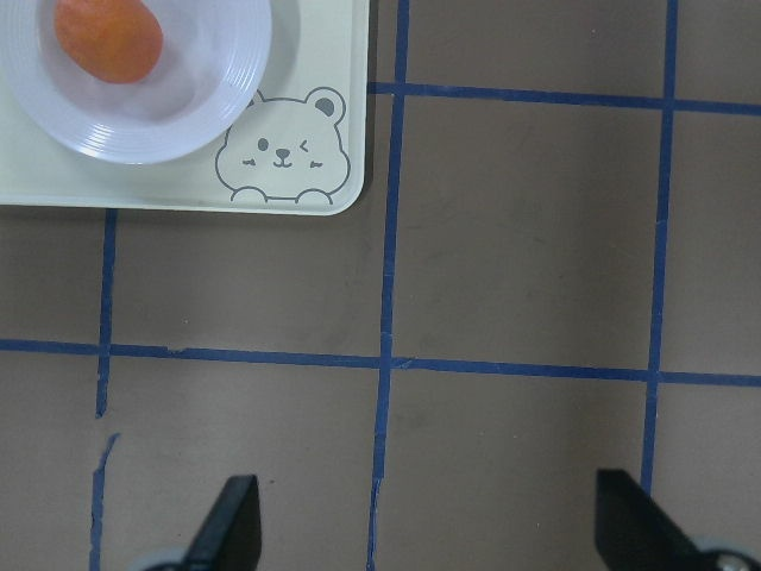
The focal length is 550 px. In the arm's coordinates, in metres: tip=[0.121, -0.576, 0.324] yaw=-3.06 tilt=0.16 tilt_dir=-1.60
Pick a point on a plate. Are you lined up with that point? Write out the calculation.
Plate: pixel (155, 119)
Going straight down, the gripper lands at: (393, 367)
Gap right in the image ≈ -0.200 m
Gap up in the image ≈ 0.220 m
Image right, in the arm's axes = (cos(yaw), sin(yaw)) = (cos(-3.06), sin(-3.06)) = (-0.997, -0.082)
Image up, in the arm's axes = (-sin(yaw), cos(yaw)) = (0.082, -0.997)
Move = gap right × image right + gap up × image up = -0.200 × (-0.997, -0.082) + 0.220 × (0.082, -0.997) = (0.217, -0.203) m
Target = tip + move = (0.121, -0.576) + (0.217, -0.203) = (0.338, -0.779) m
Distance to move = √(0.217² + (-0.203)²) = 0.297 m
Lined up (within 0.02 m)? 0.297 ≥ 0.02, so no
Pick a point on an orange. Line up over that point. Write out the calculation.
Orange: pixel (112, 36)
Going straight down, the gripper lands at: (393, 367)
Gap right in the image ≈ -0.210 m
Gap up in the image ≈ 0.266 m
Image right, in the arm's axes = (cos(yaw), sin(yaw)) = (cos(-3.06), sin(-3.06)) = (-0.997, -0.082)
Image up, in the arm's axes = (-sin(yaw), cos(yaw)) = (0.082, -0.997)
Move = gap right × image right + gap up × image up = -0.210 × (-0.997, -0.082) + 0.266 × (0.082, -0.997) = (0.231, -0.248) m
Target = tip + move = (0.121, -0.576) + (0.231, -0.248) = (0.352, -0.824) m
Distance to move = √(0.231² + (-0.248)²) = 0.339 m
Already lined up (within 0.02 m)? 0.339 ≥ 0.02, so no
